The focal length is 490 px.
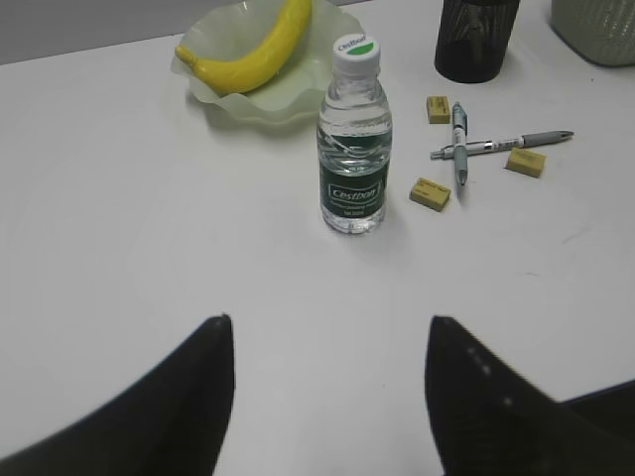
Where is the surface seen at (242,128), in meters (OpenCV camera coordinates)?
(-0.082, -0.100, 0.534)

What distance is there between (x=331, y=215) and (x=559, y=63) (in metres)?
0.364

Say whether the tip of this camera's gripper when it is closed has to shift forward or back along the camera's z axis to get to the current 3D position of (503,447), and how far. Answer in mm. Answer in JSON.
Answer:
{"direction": "back", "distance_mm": 46}

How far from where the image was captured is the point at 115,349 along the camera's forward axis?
1.239ft

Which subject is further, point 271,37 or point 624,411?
point 271,37

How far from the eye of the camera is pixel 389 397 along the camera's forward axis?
0.345m

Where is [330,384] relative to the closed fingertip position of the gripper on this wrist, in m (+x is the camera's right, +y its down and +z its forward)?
(0.007, 0.083, 0.232)

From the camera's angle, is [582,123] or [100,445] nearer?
[100,445]

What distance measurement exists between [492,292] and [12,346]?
381 mm

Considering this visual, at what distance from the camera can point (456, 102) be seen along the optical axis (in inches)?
21.41

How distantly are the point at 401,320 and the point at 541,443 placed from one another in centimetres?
31.9

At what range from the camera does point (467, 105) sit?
541 millimetres

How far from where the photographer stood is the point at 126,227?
45.4 cm

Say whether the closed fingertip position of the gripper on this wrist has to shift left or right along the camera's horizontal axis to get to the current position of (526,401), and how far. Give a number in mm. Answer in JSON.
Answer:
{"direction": "right", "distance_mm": 31}

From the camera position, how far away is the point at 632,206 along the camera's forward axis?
442mm

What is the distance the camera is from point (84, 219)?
46.2 centimetres

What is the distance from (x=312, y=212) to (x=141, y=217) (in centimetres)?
16.1

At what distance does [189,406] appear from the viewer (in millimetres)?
86

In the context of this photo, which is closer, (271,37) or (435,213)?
(435,213)

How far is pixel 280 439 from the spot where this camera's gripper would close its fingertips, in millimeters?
241

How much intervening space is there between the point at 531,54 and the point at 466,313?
1.231 ft

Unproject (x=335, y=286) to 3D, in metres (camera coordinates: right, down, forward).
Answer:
(0.015, 0.055, 0.403)

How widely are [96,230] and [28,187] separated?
0.338 feet

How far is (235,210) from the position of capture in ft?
1.510

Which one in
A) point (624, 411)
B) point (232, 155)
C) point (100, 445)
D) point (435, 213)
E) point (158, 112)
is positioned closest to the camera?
point (100, 445)

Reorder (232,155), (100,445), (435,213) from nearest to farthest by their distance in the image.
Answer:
(100,445) → (435,213) → (232,155)

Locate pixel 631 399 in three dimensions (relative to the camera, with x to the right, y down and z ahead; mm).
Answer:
(216, 123, 338)
